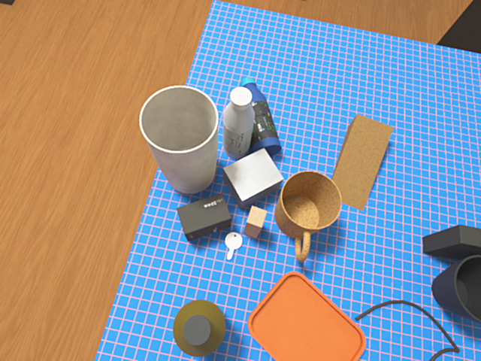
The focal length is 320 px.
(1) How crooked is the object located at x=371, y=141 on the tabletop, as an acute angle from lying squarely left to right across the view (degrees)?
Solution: 68
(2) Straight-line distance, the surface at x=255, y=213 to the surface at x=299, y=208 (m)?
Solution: 0.116
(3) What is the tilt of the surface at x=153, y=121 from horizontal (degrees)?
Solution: 90
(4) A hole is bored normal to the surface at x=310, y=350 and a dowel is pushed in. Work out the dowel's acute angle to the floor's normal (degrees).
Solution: 0
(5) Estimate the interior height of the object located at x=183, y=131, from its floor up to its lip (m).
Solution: 0.166
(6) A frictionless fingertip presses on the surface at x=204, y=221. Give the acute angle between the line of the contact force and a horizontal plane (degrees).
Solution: 90
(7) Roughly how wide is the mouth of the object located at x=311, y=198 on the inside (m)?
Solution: 0.087
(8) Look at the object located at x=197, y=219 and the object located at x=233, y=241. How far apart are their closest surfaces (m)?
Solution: 0.010
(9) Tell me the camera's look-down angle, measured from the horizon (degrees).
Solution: 68
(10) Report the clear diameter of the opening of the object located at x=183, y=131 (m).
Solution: 0.097
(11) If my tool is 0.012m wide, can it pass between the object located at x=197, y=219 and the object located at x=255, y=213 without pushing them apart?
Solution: Yes.
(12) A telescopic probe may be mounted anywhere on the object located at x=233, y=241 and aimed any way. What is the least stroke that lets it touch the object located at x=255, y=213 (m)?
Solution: 0.006
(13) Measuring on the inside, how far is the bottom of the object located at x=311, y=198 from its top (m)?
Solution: 0.092
